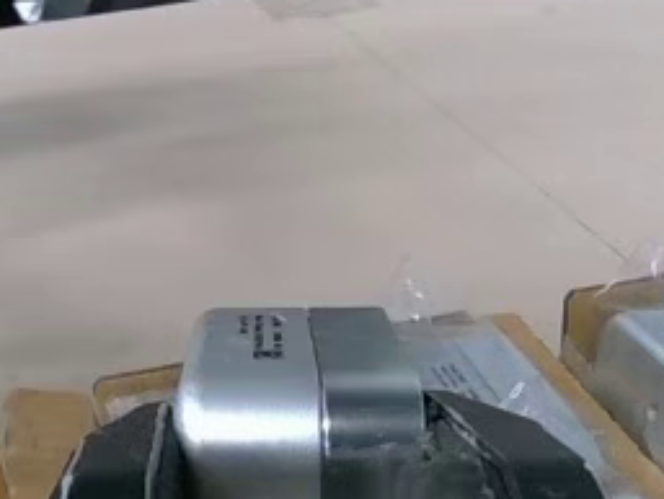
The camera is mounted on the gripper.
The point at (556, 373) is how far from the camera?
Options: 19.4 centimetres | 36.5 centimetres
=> 19.4 centimetres
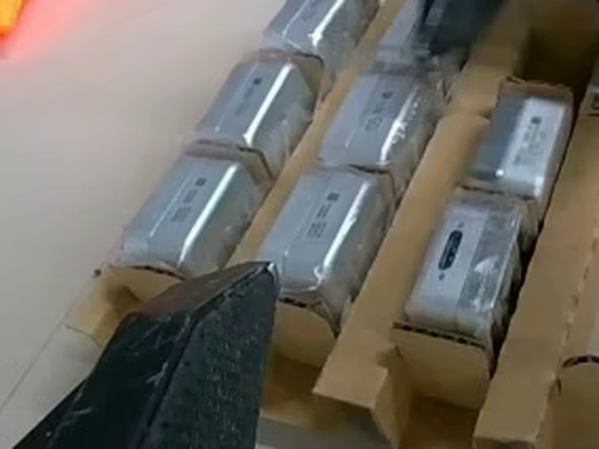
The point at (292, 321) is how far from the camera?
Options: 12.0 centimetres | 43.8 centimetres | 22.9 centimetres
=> 22.9 centimetres
